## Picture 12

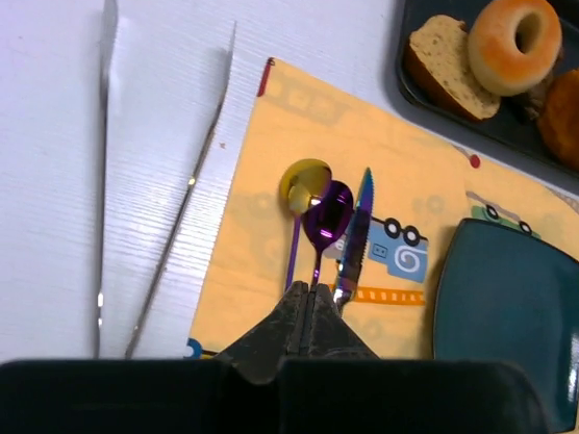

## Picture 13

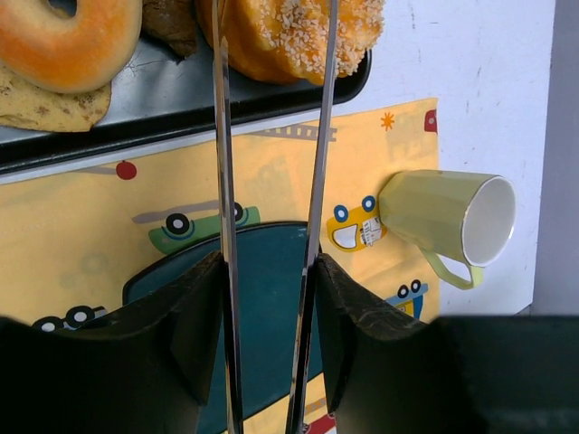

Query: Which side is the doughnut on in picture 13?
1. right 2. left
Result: 2
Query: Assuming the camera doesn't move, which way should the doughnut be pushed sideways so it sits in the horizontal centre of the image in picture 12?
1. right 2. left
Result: 2
